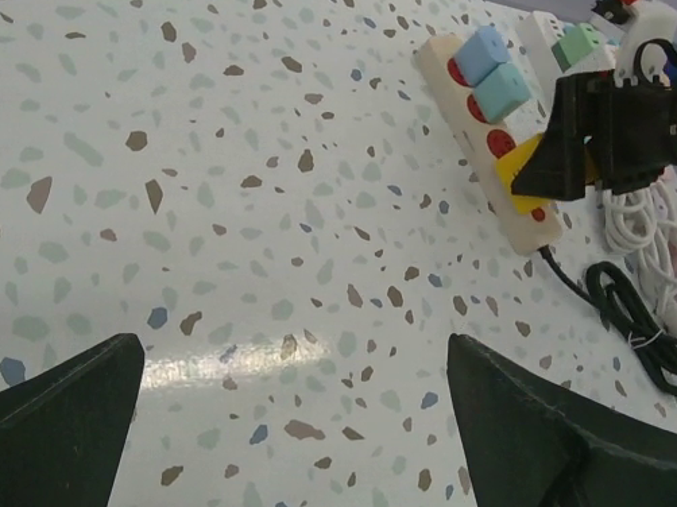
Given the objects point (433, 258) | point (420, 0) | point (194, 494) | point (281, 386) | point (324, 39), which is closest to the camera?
point (194, 494)

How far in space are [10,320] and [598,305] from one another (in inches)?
21.41

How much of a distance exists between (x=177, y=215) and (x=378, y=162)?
0.661 ft

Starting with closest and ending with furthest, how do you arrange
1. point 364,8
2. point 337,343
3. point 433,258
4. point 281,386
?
point 281,386 → point 337,343 → point 433,258 → point 364,8

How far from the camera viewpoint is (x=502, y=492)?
0.106 meters

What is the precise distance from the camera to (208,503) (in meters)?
0.320

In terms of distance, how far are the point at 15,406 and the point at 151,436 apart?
25.2 cm

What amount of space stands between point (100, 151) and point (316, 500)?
0.936ft

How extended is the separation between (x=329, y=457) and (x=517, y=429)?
0.968 ft

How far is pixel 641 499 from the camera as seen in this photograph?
0.062m

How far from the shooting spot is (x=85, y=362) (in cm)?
11.5

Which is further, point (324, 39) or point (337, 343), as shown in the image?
point (324, 39)

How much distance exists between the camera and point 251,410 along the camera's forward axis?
0.353 meters

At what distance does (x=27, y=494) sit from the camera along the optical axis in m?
0.086

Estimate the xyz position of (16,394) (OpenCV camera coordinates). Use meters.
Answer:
(-0.060, 0.026, 0.095)

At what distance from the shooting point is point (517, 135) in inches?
24.40

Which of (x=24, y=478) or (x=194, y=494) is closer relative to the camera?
(x=24, y=478)

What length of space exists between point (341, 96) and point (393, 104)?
0.200 feet

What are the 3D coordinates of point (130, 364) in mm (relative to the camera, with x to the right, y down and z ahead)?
(-55, 29, 136)

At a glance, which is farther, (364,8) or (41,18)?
(364,8)

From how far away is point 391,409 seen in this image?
40.7 cm

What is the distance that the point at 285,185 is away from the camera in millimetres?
434

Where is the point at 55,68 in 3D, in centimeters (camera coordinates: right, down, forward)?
(-20.5, -13.5, 37.3)
